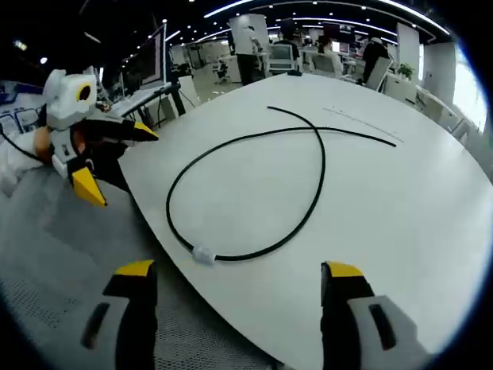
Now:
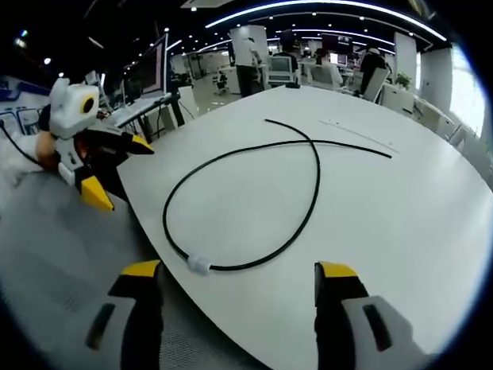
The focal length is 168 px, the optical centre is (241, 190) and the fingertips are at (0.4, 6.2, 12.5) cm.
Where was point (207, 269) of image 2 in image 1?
[212, 260]
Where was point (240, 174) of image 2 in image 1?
[244, 161]
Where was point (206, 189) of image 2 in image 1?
[210, 177]
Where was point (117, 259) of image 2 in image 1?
[119, 254]
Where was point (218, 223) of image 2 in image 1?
[222, 211]
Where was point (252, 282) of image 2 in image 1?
[258, 272]
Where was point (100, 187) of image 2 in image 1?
[91, 179]
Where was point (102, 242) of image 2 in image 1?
[102, 238]
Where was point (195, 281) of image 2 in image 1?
[201, 272]
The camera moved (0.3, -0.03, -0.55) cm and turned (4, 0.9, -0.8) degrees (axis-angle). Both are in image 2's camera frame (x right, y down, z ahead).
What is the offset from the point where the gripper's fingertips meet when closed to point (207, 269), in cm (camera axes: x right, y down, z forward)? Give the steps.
Match in image 1: (212, 260)
Lens distortion: small
With the camera's turn undone = (212, 260) rotated by (-4, -0.9, 0.8) degrees = (207, 274)
Disparity in y = 274 - 269 = 5 px, too small to triangulate
Depth by eye ≈ 19.5 cm
Right of the camera ≈ -4.4 cm
Down from the camera ≈ 10.2 cm
From the fingertips = (right, down, depth) - fingertips = (-4.4, 10.2, 19.5) - (0.4, 6.2, 12.5) = (-4.8, 4.0, 7.0) cm
Between the fingers? no
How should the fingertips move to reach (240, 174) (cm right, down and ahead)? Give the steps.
Match in image 1: (244, 161)
Lens distortion: small
With the camera's turn undone = (244, 161) rotated by (-4, -0.9, 0.8) degrees = (242, 173)
Disparity in x = 242 - 240 = 2 px, too small to triangulate
Depth by eye ≈ 33.9 cm
Right of the camera = (x - centre x) * depth / focal length = (240 - 241) * 33.9 / 168 = -0.2 cm
Down from the camera = (y - centre y) * depth / focal length = (174 - 190) * 33.9 / 168 = -3.2 cm
From the fingertips = (right, down, depth) - fingertips = (-0.2, -3.2, 33.9) - (0.4, 6.2, 12.5) = (-0.6, -9.4, 21.4) cm
Between the fingers? no
